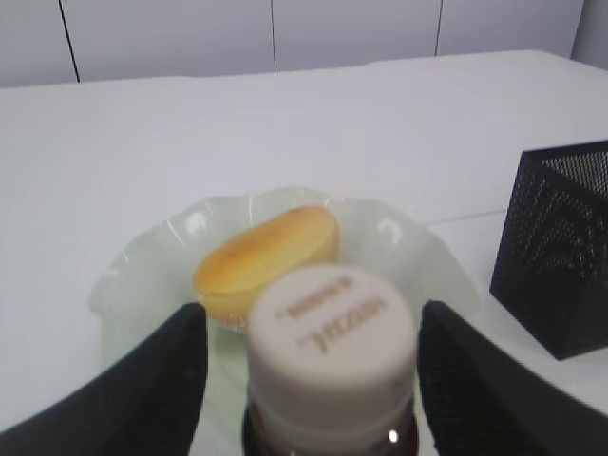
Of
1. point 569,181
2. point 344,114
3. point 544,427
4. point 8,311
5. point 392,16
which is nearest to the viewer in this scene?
point 544,427

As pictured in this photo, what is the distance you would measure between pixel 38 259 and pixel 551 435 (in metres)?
0.409

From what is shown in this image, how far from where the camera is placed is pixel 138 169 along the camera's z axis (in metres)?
0.539

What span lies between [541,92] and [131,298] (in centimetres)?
76.5

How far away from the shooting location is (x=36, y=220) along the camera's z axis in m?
0.440

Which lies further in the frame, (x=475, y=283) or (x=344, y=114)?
(x=344, y=114)

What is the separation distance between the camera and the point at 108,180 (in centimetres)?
51.3

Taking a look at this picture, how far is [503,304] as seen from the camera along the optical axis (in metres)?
0.334

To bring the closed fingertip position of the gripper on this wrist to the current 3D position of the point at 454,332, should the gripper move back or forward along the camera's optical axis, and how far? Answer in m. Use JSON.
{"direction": "back", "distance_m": 0.022}

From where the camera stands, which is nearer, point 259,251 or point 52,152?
point 259,251

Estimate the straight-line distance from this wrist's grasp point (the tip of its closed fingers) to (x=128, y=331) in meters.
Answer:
0.170

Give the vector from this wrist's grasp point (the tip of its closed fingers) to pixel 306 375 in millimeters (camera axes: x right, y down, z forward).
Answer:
(-2, -6, -45)

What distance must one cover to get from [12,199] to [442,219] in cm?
42.6

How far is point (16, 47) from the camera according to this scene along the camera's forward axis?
0.879 m

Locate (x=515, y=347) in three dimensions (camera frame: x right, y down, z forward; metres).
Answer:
(0.135, 0.086, 0.301)

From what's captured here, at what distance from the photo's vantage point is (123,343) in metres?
0.244

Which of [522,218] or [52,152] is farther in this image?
[52,152]

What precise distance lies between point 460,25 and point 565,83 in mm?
405

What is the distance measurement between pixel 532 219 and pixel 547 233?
13 millimetres

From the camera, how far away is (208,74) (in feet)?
3.363

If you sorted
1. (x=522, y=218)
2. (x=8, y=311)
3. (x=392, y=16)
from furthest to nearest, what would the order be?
1. (x=392, y=16)
2. (x=8, y=311)
3. (x=522, y=218)

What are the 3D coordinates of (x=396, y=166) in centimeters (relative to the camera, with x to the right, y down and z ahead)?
(10.7, -5.3, 54.5)

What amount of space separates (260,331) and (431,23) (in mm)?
1208

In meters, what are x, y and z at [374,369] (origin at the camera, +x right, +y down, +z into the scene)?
(0.011, 0.025, 0.075)

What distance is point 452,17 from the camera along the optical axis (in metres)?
1.154

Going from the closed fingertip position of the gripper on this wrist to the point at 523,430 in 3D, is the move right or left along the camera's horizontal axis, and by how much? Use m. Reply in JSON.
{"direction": "right", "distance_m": 0.029}

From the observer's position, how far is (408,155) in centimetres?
57.2
